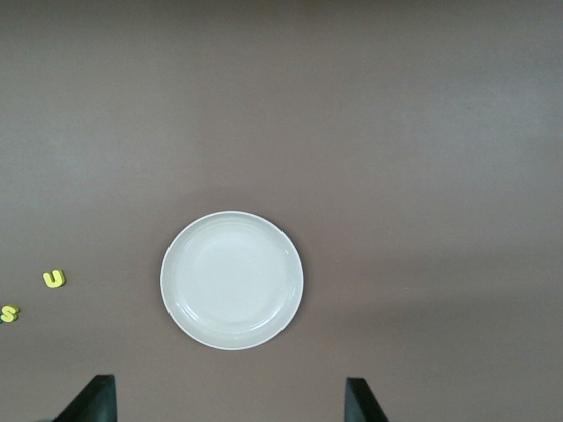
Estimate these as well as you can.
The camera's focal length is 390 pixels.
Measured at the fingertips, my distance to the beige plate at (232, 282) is 40.3 cm.
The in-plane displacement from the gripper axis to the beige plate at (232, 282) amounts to 2.5 cm to the left and 4.2 cm down.
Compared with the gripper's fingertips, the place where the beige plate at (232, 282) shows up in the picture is higher.
